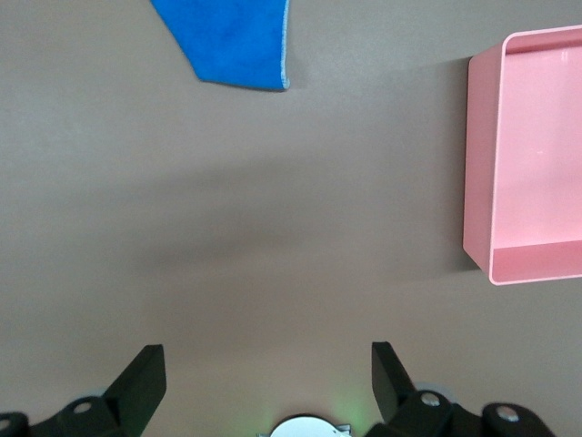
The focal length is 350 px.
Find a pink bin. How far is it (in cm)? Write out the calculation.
Position in the image: (477, 164)
Opposite edges: (522, 32), (522, 282)
Span in the image = 282 − 32 = 250 px
Actual span ≈ 32.2 cm
Distance from the camera = focal length × actual span ÷ span in the image = 350 × 32.2 ÷ 250 = 45.1 cm
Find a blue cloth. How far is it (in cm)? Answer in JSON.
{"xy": [232, 41], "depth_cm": 48.2}
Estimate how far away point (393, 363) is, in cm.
12.7
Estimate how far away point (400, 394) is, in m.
0.113
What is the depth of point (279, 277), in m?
0.596
